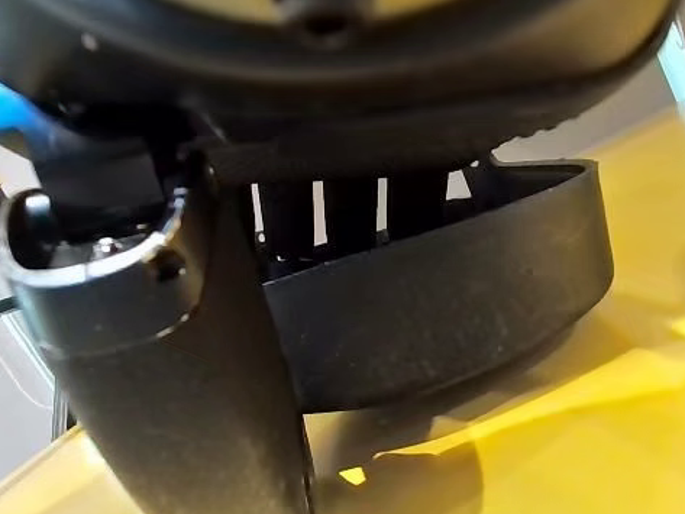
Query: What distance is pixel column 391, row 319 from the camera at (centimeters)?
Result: Approximately 9.8 centimeters.
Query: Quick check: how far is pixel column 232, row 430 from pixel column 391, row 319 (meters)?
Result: My estimate is 0.048 meters.
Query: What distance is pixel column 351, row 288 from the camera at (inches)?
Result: The depth is 3.9 inches.
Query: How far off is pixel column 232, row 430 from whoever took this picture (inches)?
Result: 2.4 inches or so.
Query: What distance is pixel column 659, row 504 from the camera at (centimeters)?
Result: I'd say 8.5 centimeters.
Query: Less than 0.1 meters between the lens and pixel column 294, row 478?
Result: yes
